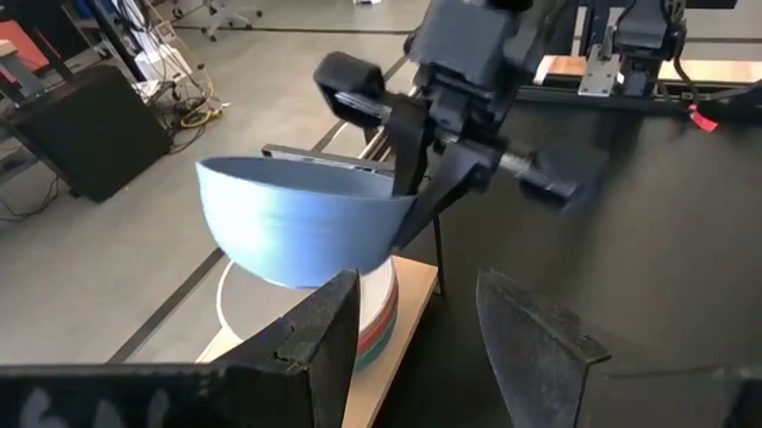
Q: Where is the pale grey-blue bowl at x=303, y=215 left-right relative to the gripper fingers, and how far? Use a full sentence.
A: For the fingers to line up with the pale grey-blue bowl, the hand should shift 5.4 cm to the left.
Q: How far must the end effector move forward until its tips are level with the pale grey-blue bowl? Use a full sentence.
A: Ignoring sideways offset, the pale grey-blue bowl is ahead of the fingertips along the approach axis by 9.6 cm.
